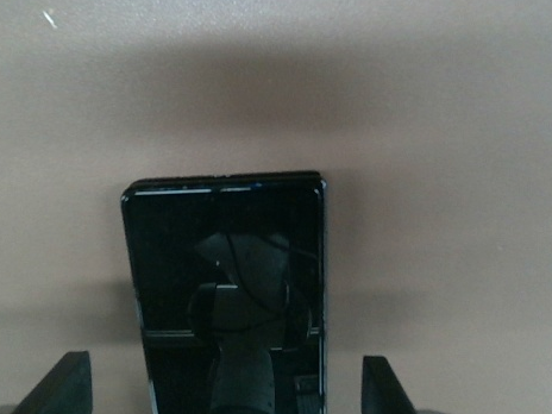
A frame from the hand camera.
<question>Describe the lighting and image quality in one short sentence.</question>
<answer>The lighting is dim and uneven, and the image looks slightly soft and grainy.</answer>
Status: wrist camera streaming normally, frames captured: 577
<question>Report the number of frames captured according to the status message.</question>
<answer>The status message reports 577 frames captured.</answer>
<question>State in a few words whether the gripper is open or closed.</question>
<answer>The gripper is open.</answer>
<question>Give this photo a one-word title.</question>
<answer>Smartphone</answer>
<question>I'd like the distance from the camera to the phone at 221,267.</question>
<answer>16.5 cm</answer>
